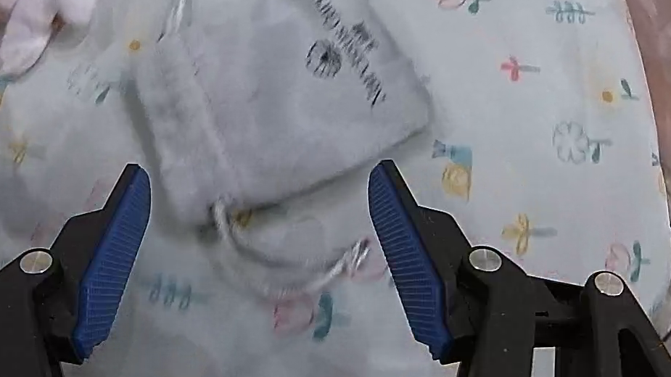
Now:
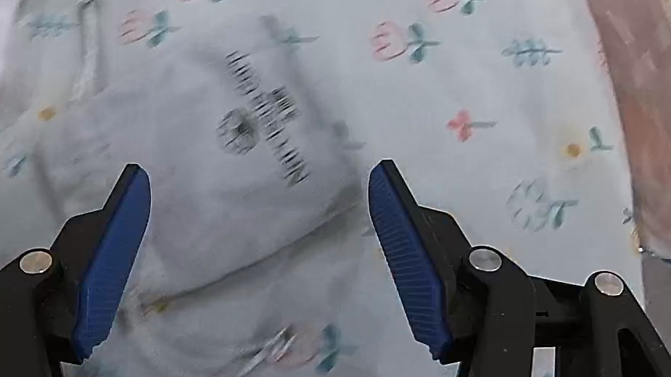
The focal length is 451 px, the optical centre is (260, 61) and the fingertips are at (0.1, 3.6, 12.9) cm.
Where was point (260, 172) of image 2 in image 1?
[344, 94]
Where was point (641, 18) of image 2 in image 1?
out of view
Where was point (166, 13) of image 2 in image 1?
out of view
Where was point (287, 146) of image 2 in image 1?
[368, 71]
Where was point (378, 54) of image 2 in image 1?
[440, 4]
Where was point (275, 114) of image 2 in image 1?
[356, 45]
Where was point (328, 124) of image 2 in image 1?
[402, 57]
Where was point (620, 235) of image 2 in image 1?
[649, 176]
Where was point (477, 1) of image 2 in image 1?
out of view
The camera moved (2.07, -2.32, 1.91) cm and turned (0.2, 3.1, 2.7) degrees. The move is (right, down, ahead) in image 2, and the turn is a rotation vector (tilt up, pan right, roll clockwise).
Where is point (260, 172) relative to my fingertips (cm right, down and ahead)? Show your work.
Same point in image 1: (344, 94)
Lens distortion: small
With the camera's turn undone = (344, 94) rotated by (-0.2, -3.1, -2.7) degrees = (320, 92)
Parallax in y = 92 - 172 = -80 px
Pixels from centre = 92 - 61 = 31 px
Depth = (focal length * move down - pixels from centre * move ahead) / parallax = (451 * (-2.32) - 31 * 1.91) / (-80) = (-1046.32 - 59.21) / (-80) = -1105.53 / (-80) = 13.8 cm
Right of the camera = (x - centre x) * depth / focal length = (260 - 260) * 13.8 / 451 = 0.0 cm
Down from the camera = (y - centre y) * depth / focal length = (172 - 61) * 13.8 / 451 = 3.4 cm
Offset = (right, down, depth) - fingertips = (0.0, 3.4, 13.8) - (0.1, 3.6, 12.9) = (-0.1, -0.2, 0.9) cm
Between the fingers? maybe
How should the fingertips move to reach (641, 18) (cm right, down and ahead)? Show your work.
Same point in image 1: out of view, so can't triangulate
Depth ≈ 14.1 cm
Right of the camera ≈ 16.4 cm
Down from the camera ≈ -1.9 cm
Offset = (right, down, depth) - fingertips = (16.4, -1.9, 14.1) - (0.1, 3.6, 12.9) = (16.3, -5.5, 1.2) cm
Between the fingers? no
